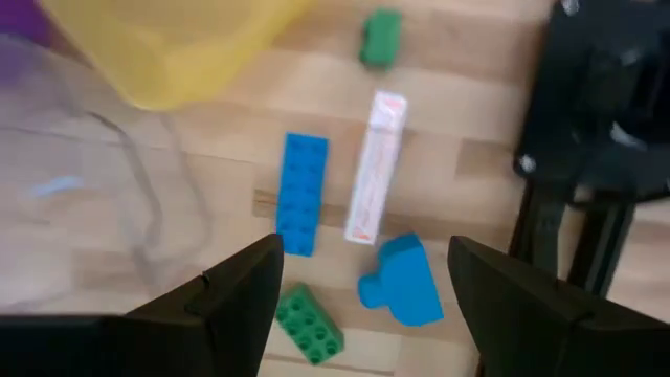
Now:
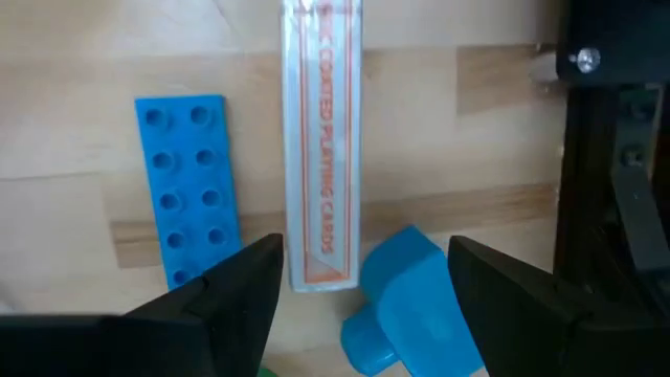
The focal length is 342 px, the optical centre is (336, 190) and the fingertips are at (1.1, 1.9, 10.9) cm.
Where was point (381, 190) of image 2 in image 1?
[399, 208]
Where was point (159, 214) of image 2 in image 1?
[282, 192]
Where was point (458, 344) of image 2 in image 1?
[423, 304]
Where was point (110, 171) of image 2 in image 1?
[262, 164]
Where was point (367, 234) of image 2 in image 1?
[386, 230]
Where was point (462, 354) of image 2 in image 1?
[424, 311]
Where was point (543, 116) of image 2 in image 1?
[509, 187]
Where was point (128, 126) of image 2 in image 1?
[277, 144]
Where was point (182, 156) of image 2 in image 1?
[301, 166]
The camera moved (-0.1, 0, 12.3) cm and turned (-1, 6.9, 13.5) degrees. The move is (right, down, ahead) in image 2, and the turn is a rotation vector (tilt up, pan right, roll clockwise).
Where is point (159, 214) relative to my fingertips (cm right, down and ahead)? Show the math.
Same point in image 1: (282, 192)
Lens distortion: small
Without the rotation = (282, 192) rotated by (1, -6.9, -13.5) degrees = (240, 204)
Parallax in x = 240 − 159 = 81 px
Pixels from centre = 240 − 336 = -96 px
Depth = (focal length × move right − pixels from centre × move ahead) / parallax = (342 × (-0.1) − (-96) × 12.3) / 81 = (-34.2 − (-1180.8)) / 81 = 1146.6 / 81 = 14.2 cm
Right of the camera = (x − centre x) × depth / focal length = (159 − 336) × 14.2 / 342 = -7.3 cm
Down from the camera = (y − centre y) × depth / focal length = (214 − 190) × 14.2 / 342 = 1.0 cm
Offset = (right, down, depth) − fingertips = (-7.3, 1.0, 14.2) − (1.1, 1.9, 10.9) = (-8.4, -0.9, 3.3) cm
Is that point where the fingertips would close? no
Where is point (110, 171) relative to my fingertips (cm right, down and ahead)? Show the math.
Same point in image 1: (262, 164)
Lens distortion: small
Without the rotation = (262, 164) rotated by (1, -6.9, -13.5) degrees = (213, 181)
Parallax in x = 213 − 110 = 103 px
Pixels from centre = 213 − 336 = -123 px
Depth = (focal length × move right − pixels from centre × move ahead) / parallax = (342 × (-0.1) − (-123) × 12.3) / 103 = (-34.2 − (-1512.9)) / 103 = 1478.7 / 103 = 14.4 cm
Right of the camera = (x − centre x) × depth / focal length = (110 − 336) × 14.4 / 342 = -9.5 cm
Down from the camera = (y − centre y) × depth / focal length = (171 − 190) × 14.4 / 342 = -0.8 cm
Offset = (right, down, depth) − fingertips = (-9.5, -0.8, 14.4) − (1.1, 1.9, 10.9) = (-10.6, -2.7, 3.5) cm
Is that point where the fingertips would close? no
